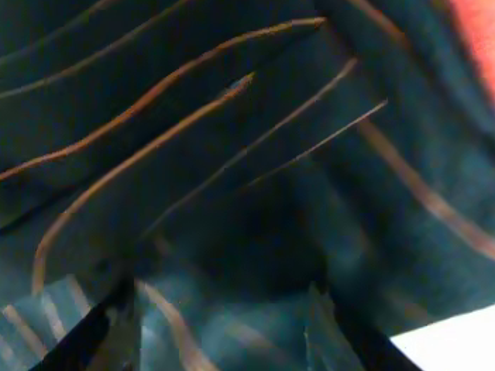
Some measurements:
**Give the distance from the end effector fingertips to the patterned fabric at x=126, y=81.**
Distance is 0.051 meters.

